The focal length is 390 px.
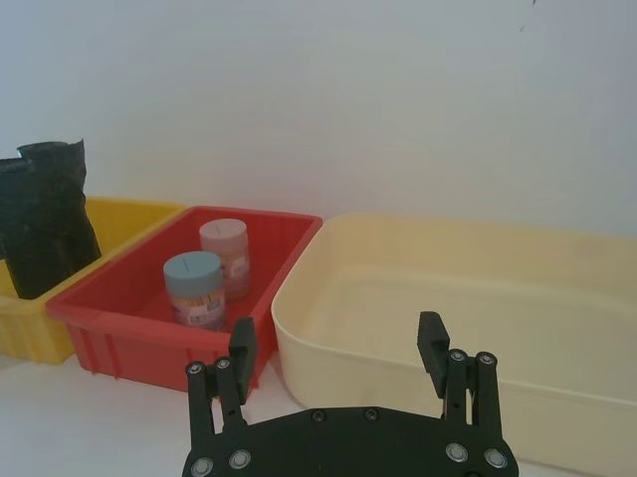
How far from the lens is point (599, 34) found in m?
0.338

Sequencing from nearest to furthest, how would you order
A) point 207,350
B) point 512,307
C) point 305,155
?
1. point 207,350
2. point 512,307
3. point 305,155

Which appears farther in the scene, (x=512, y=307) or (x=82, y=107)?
(x=82, y=107)

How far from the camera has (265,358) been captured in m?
0.325

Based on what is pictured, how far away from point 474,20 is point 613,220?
0.249 metres

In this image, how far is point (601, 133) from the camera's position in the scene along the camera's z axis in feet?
1.224

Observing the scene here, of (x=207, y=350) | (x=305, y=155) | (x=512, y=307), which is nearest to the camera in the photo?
(x=207, y=350)

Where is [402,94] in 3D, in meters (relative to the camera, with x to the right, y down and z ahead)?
(0.095, -0.157, 0.424)

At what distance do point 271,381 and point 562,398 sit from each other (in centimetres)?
20.3

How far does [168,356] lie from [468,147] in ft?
1.182

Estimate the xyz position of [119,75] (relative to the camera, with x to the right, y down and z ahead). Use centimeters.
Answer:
(-26.0, -21.8, 51.7)

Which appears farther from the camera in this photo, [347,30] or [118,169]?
[118,169]

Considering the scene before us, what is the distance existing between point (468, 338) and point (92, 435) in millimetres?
309

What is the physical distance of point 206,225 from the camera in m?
0.405

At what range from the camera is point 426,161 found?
0.451 meters

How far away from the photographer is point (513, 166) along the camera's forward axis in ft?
1.369

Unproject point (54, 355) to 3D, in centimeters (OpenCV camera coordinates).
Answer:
(-23.0, 10.3, 34.2)

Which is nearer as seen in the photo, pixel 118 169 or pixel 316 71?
pixel 316 71

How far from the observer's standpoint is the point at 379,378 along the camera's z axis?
0.805 ft

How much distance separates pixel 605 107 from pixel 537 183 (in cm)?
8.9

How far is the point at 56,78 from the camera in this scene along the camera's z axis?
1.794 ft

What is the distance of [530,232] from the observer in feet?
1.273

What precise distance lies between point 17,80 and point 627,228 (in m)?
0.813
